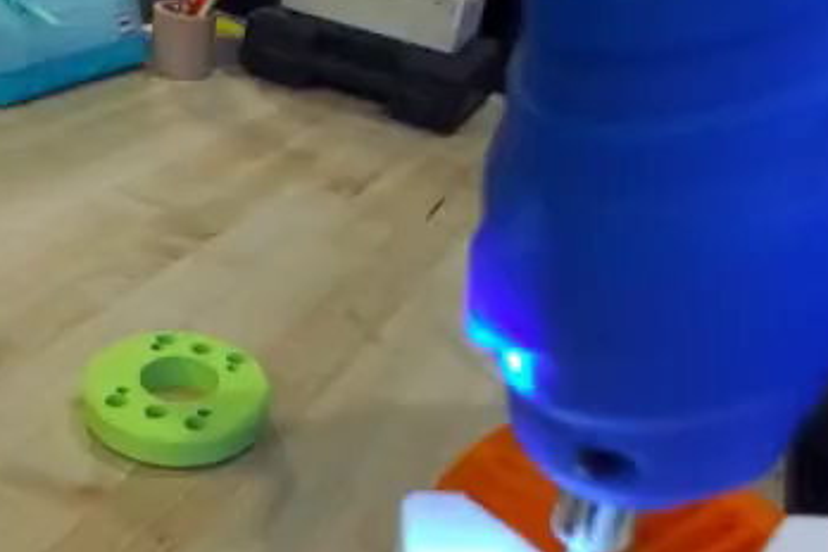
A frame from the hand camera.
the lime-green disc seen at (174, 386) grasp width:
3.3 in
